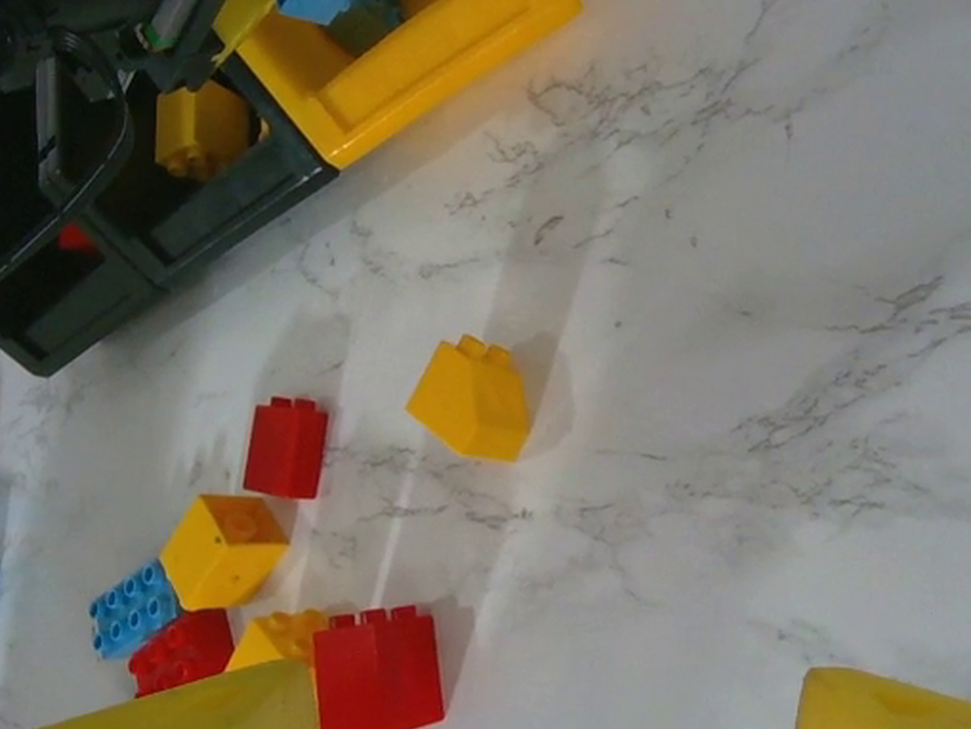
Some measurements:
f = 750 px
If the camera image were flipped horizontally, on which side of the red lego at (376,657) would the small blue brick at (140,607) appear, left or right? Right.
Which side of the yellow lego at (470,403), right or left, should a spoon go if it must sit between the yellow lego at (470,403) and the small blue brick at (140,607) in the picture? Left.
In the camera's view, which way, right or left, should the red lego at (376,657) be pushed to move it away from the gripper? Left.
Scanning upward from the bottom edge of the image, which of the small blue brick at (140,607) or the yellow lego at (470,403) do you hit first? The small blue brick.
